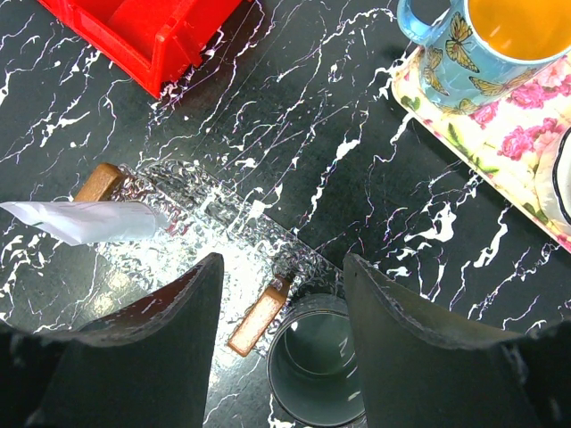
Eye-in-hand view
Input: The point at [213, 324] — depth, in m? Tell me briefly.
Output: I'd estimate 0.125 metres.
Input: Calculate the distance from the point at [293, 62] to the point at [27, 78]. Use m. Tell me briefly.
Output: About 0.290 metres.
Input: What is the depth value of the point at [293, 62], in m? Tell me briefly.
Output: Depth: 0.363 metres.
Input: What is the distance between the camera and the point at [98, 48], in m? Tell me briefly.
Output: It's roughly 0.339 metres from the lens.
